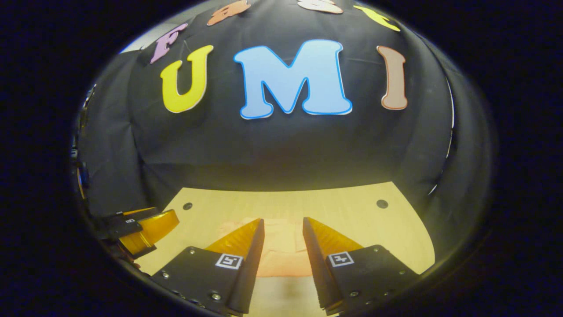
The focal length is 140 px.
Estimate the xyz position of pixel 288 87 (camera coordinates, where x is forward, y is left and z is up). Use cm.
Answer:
(44.7, -2.3, 30.9)

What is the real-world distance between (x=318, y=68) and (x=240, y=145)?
1.587 feet

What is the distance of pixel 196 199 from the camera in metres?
0.726

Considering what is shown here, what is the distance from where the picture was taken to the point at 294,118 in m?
0.522

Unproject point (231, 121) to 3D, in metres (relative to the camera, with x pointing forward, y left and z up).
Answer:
(0.541, 0.213, 0.194)

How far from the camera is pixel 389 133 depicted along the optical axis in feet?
1.715

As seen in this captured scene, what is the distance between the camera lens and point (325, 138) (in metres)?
0.567

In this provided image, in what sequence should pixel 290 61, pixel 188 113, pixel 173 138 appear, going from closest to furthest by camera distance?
pixel 290 61 → pixel 188 113 → pixel 173 138

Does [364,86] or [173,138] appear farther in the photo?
[173,138]

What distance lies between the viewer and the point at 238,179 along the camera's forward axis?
2.319 ft

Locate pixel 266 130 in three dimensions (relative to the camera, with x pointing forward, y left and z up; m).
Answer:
(0.556, 0.065, 0.145)

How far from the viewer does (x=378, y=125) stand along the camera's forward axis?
0.510 meters

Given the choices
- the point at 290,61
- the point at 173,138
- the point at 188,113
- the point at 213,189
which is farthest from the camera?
the point at 213,189

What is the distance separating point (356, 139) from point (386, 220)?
1.516 feet

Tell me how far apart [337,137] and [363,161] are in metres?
0.213

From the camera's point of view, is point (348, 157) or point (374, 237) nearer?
point (374, 237)

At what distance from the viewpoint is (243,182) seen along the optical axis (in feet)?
2.354

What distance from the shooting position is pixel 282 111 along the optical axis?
0.506 metres

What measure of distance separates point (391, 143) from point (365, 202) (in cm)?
37.3

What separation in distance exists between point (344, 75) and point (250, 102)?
1.277 ft

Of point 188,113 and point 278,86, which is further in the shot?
point 188,113

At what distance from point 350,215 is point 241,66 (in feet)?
2.805

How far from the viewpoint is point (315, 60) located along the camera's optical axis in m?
0.373
